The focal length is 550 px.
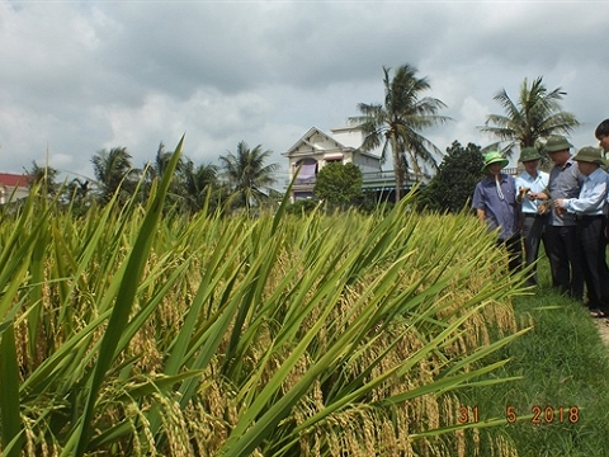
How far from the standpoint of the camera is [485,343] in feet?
8.16

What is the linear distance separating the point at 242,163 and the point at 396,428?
4159cm

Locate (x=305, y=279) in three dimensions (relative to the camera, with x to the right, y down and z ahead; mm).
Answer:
(2, 152, 1640)

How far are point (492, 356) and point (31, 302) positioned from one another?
2554 mm

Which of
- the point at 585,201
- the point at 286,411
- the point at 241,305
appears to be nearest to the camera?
the point at 286,411

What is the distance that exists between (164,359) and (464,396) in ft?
4.86

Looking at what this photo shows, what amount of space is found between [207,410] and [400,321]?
0.80 metres

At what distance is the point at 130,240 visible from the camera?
1.99 m

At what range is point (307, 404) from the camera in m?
1.31

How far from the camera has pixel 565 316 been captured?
4.20 meters

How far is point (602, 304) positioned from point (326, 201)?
3208 mm

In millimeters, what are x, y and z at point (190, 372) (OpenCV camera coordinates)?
(-190, 241, 937)

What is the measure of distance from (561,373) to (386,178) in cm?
4289

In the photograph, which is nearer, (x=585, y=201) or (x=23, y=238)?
(x=23, y=238)

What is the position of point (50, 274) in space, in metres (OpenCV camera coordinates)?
(-0.63, 0.12, 1.41)

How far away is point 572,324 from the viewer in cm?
391

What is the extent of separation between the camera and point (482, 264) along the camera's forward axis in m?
3.72

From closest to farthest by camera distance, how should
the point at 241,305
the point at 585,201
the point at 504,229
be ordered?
1. the point at 241,305
2. the point at 585,201
3. the point at 504,229

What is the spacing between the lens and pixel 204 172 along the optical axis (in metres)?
4.74

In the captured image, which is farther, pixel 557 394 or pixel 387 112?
pixel 387 112

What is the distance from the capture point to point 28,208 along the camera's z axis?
131 centimetres

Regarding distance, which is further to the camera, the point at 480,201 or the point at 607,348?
the point at 480,201

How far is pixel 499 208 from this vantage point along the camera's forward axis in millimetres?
5790
